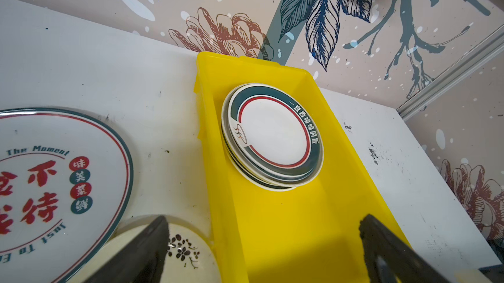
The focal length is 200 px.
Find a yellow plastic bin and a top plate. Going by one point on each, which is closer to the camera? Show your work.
Yellow plastic bin: pixel (287, 243), depth ≈ 28.9 cm
Top plate: pixel (273, 129), depth ≈ 35.1 cm
Compare the depths: 28.9 < 35.1
Closer to the camera: yellow plastic bin
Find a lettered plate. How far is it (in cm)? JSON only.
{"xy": [60, 165], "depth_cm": 23.7}
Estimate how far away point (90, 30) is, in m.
0.377
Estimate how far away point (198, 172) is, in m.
0.302
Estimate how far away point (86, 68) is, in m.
0.326
